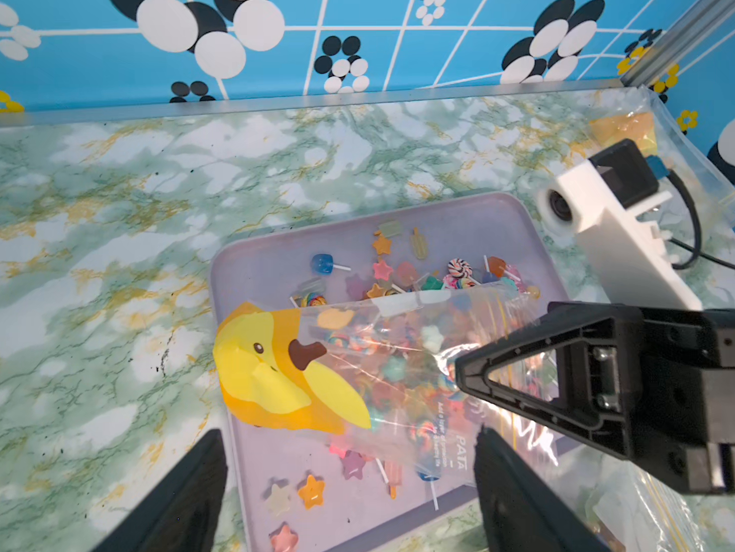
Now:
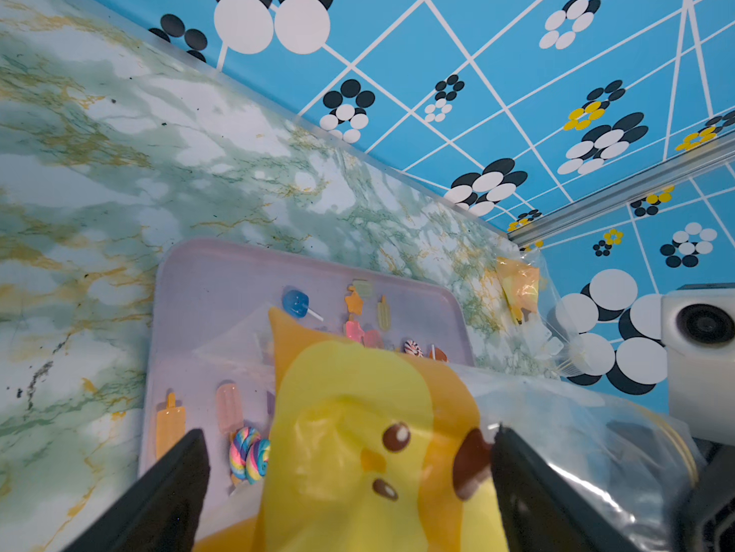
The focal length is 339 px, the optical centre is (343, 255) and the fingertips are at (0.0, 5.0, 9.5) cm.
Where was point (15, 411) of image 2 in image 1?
[158, 379]
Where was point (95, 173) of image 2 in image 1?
[159, 228]
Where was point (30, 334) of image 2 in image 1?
[153, 337]
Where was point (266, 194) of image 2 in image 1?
[281, 185]
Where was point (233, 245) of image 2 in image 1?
[257, 240]
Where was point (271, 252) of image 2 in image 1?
[291, 232]
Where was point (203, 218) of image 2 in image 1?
[235, 226]
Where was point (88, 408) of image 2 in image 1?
[194, 370]
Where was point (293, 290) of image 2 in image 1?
[317, 254]
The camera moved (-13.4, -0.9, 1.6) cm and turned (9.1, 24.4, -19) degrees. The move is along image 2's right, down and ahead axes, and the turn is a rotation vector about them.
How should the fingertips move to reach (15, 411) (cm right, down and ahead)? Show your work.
Match in image 1: (158, 379)
Lens distortion: small
With the camera's turn undone = (158, 379) rotated by (-9.1, -24.4, 19) degrees = (-211, 384)
Disparity in x = -211 - 15 = -226 px
Pixels from centre = -211 - 343 = -554 px
Depth = (focal length × move right - pixels from centre × move ahead) / disparity = (339 × (-13.4) - (-554) × 1.6) / (-226) = (-4542.6 - (-886.4)) / (-226) = -3656.2 / (-226) = 16.2 cm
Right of the camera ≈ -15.8 cm
Down from the camera ≈ 7.0 cm
Offset = (right, down, depth) - fingertips = (-15.8, 7.0, 16.2) - (0.0, 5.0, 9.5) = (-15.8, 2.0, 6.7) cm
Between the fingers? no
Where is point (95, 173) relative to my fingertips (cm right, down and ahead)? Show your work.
Match in image 1: (159, 228)
Lens distortion: small
With the camera's turn undone = (159, 228) rotated by (-9.1, -24.4, 19) degrees = (-73, 169)
Disparity in x = -73 - 95 = -168 px
Pixels from centre = -73 - 343 = -416 px
Depth = (focal length × move right - pixels from centre × move ahead) / disparity = (339 × (-13.4) - (-416) × 1.6) / (-168) = (-4542.6 - (-665.6)) / (-168) = -3877 / (-168) = 23.1 cm
Right of the camera ≈ -17.1 cm
Down from the camera ≈ -5.2 cm
Offset = (right, down, depth) - fingertips = (-17.1, -5.2, 23.1) - (0.0, 5.0, 9.5) = (-17.1, -10.2, 13.6) cm
Between the fingers? no
